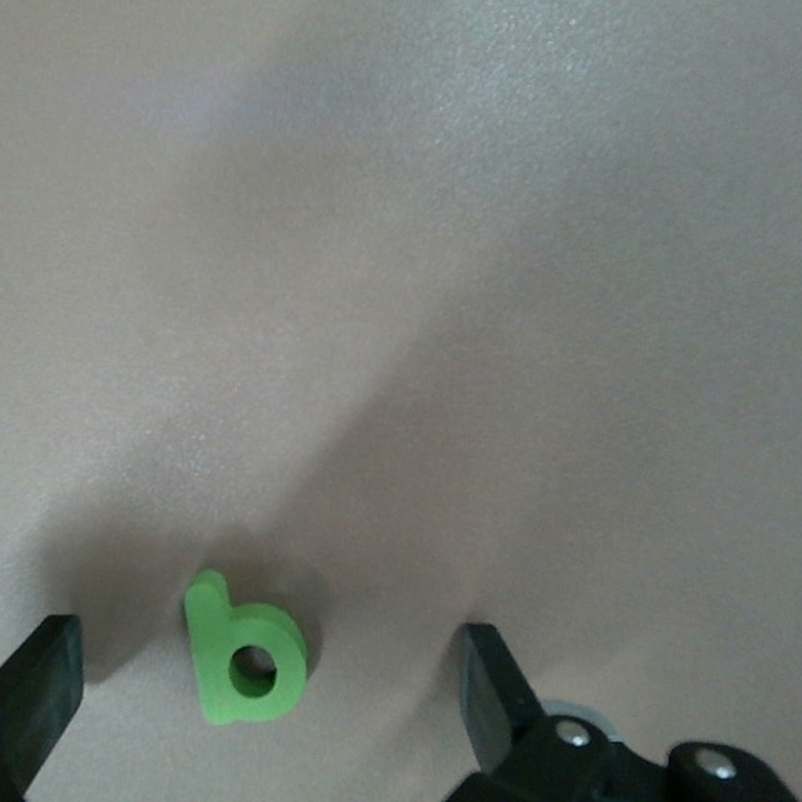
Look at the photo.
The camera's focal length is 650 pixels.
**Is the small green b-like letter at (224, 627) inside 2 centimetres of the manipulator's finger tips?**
No

